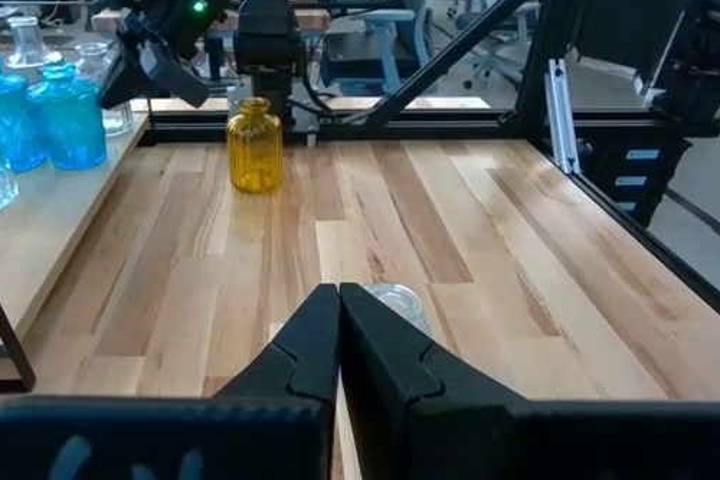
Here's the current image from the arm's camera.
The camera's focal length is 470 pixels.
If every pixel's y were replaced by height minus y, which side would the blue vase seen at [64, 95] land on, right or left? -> left
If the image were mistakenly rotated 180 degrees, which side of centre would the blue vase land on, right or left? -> right
